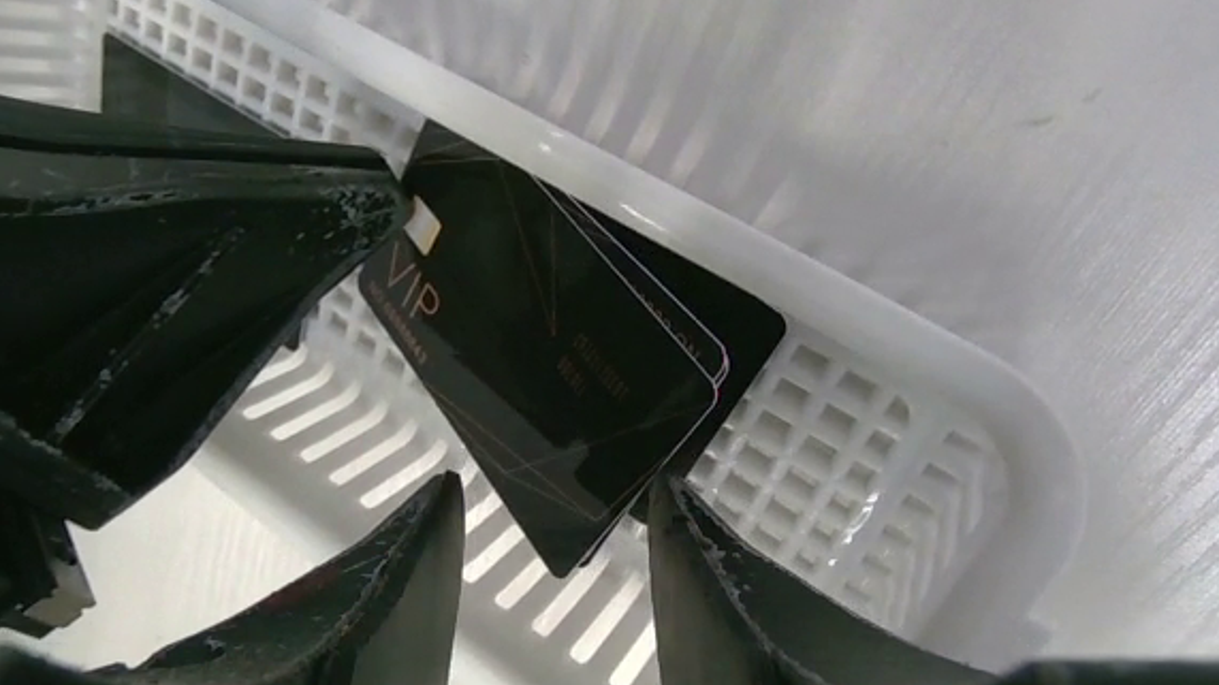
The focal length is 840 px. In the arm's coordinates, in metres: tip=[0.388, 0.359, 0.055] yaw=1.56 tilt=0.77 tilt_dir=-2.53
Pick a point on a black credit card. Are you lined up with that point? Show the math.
Black credit card: pixel (541, 319)
Where the gripper would land if it went straight down: (569, 482)
Gap right in the image ≈ -0.009 m
Gap up in the image ≈ 0.028 m
Image right, in the arm's axes = (cos(yaw), sin(yaw)) = (cos(1.56), sin(1.56)) = (0.011, 1.000)
Image up, in the arm's axes = (-sin(yaw), cos(yaw)) = (-1.000, 0.011)
Move = gap right · image right + gap up · image up = -0.009 · (0.011, 1.000) + 0.028 · (-1.000, 0.011) = (-0.028, -0.009) m
New position = tip + move = (0.388, 0.359) + (-0.028, -0.009) = (0.360, 0.350) m
Length of the move = √((-0.028)² + (-0.009)²) = 0.029 m
Lined up (within 0.02 m)? 0.029 ≥ 0.02, so no
